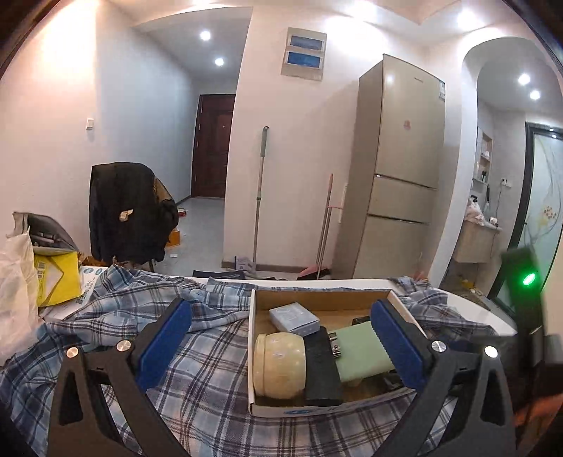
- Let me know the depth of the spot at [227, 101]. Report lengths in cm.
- 350.4 cm
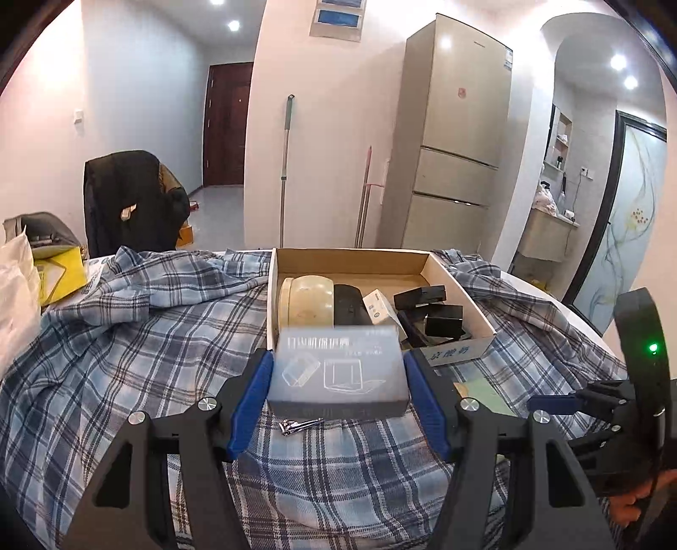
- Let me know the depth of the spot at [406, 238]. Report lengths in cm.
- 138.7 cm
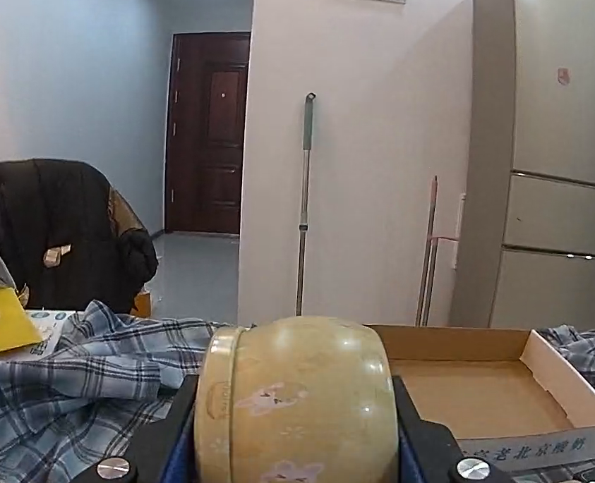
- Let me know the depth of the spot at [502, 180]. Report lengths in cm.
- 135.3 cm
